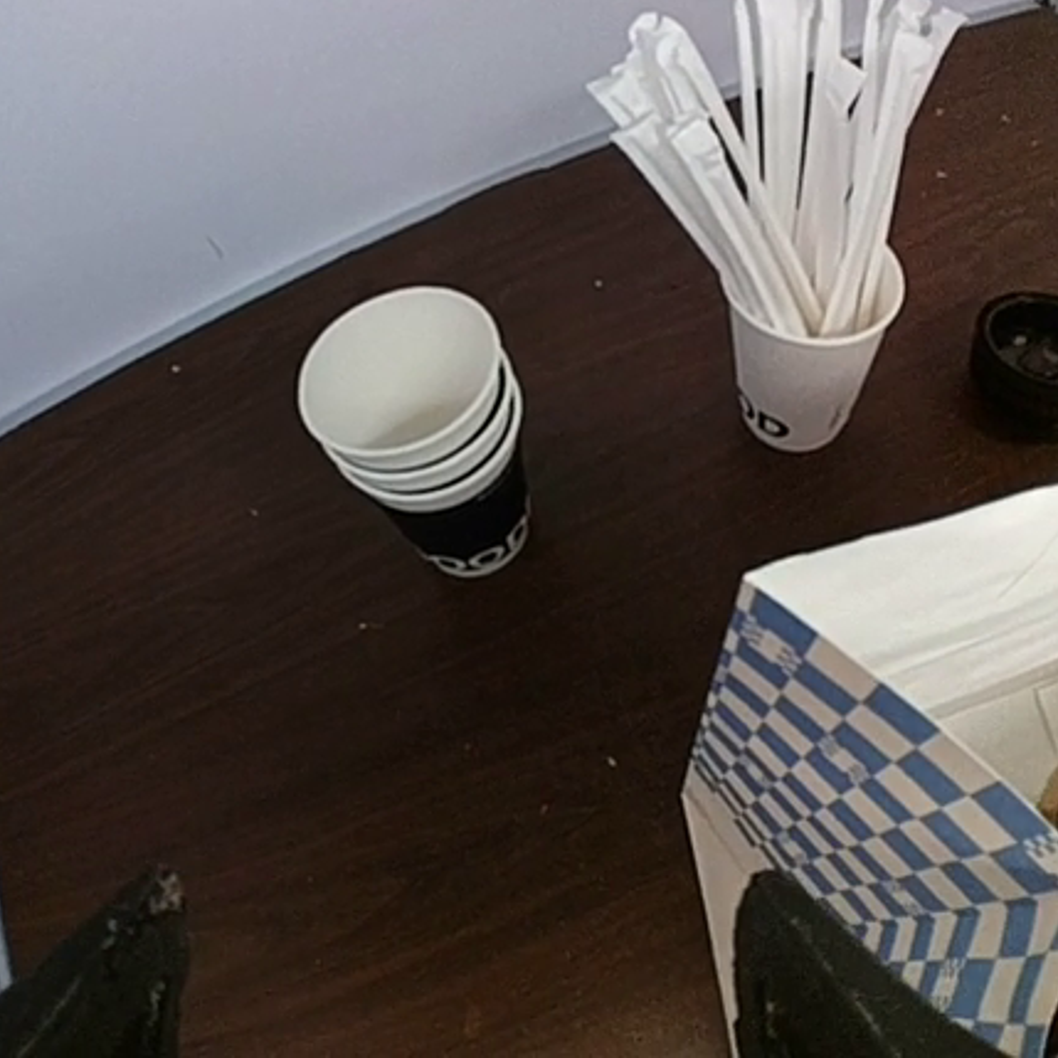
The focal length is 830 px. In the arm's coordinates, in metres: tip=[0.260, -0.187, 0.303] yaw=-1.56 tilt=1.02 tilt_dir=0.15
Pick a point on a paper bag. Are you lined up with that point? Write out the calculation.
Paper bag: at (852, 699)
Going straight down, the gripper lands at: (605, 955)
Gap right in the picture ≈ 0.059 m
Gap up in the picture ≈ 0.033 m
Picture right, in the arm's axes = (cos(yaw), sin(yaw)) = (cos(-1.56), sin(-1.56)) = (0.011, -1.000)
Picture up, in the arm's axes = (-sin(yaw), cos(yaw)) = (1.000, 0.011)
Move = gap right × picture right + gap up × picture up = 0.059 × (0.011, -1.000) + 0.033 × (1.000, 0.011) = (0.034, -0.059) m
New position = tip + move = (0.260, -0.187) + (0.034, -0.059) = (0.294, -0.246) m
Length of the move = √(0.034² + (-0.059)²) = 0.068 m
Lined up (within 0.02 m)? 0.068 ≥ 0.02, so no
